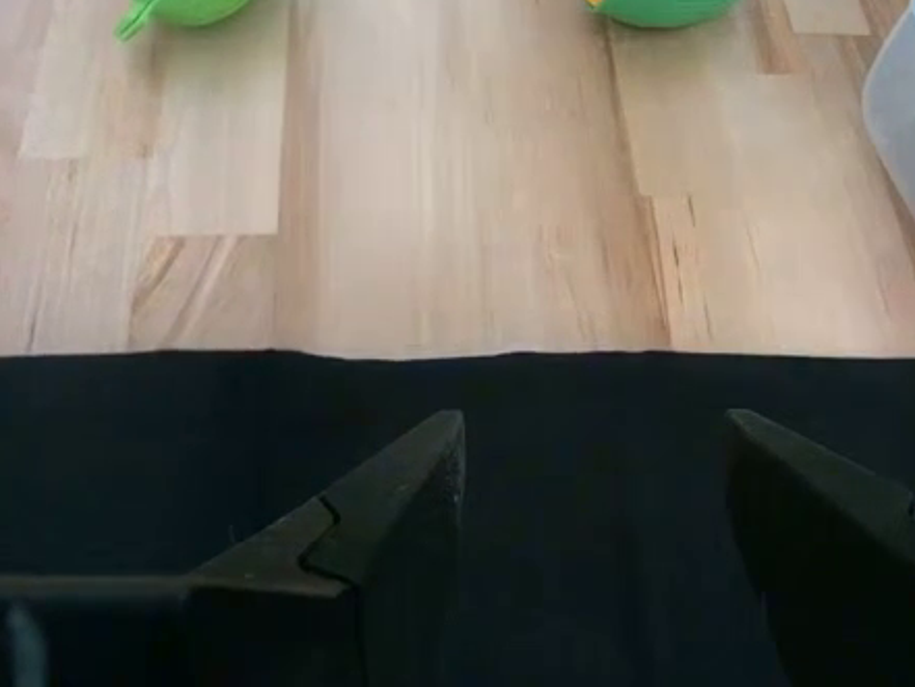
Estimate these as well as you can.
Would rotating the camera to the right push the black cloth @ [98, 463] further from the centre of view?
yes

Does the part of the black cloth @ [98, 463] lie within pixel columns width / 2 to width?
no

